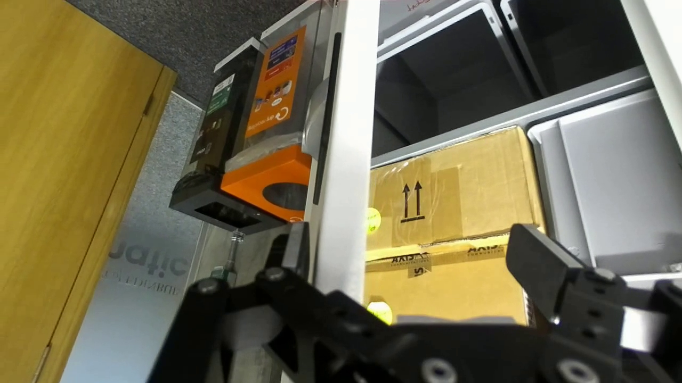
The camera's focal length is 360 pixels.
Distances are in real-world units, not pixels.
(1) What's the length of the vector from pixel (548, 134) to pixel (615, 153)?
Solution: 10.1 cm
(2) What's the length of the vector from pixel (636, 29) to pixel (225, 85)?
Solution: 124.4 cm
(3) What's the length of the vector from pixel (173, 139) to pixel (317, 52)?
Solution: 89.8 cm
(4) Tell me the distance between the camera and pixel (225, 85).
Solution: 141.0 cm
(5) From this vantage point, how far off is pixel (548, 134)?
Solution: 60.7 cm
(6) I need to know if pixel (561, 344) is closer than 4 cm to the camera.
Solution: No
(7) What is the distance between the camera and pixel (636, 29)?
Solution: 53.4 cm
